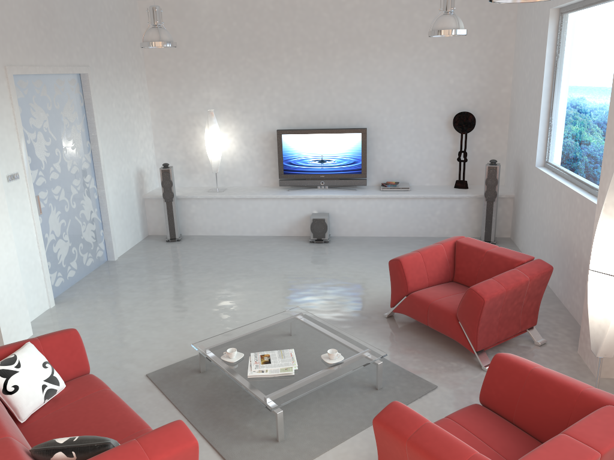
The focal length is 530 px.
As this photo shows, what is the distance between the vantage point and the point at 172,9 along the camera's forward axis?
796cm

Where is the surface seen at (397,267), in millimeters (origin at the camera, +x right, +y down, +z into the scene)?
(856, 356, 5045)

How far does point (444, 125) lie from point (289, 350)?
5047mm

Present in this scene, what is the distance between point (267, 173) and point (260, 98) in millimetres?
1178

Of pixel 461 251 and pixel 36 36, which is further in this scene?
pixel 36 36

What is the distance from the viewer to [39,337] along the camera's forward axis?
371cm

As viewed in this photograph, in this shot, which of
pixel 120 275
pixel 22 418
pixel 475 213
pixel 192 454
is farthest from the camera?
pixel 475 213

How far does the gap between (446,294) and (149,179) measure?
5364mm

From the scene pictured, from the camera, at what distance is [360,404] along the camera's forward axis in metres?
3.99

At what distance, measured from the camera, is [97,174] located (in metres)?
6.96

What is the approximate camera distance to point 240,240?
7992 millimetres

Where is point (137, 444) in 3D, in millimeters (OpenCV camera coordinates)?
(-829, 1052, 2602)

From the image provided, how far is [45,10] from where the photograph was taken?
576 cm

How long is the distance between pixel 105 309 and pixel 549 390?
14.8ft

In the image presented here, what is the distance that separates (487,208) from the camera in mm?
7323

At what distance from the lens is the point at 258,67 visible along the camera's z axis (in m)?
8.05

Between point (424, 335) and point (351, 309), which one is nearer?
point (424, 335)

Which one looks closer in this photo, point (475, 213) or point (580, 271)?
point (580, 271)

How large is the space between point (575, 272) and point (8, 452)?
4.90 m

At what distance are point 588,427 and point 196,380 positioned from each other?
291 centimetres

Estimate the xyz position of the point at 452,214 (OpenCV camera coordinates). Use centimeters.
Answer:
(211, -23, 773)

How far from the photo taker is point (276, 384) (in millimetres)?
3764

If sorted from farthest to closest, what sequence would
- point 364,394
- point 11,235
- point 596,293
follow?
point 11,235 > point 364,394 > point 596,293
